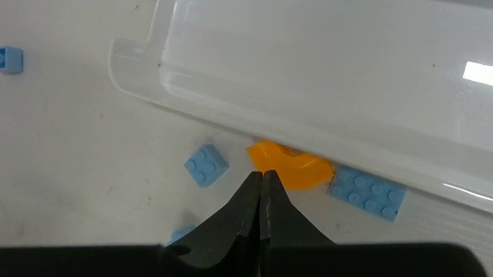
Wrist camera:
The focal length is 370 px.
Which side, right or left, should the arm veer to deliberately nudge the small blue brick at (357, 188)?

right

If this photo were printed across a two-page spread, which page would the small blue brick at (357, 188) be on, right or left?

right

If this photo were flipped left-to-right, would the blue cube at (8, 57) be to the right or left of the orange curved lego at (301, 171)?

right

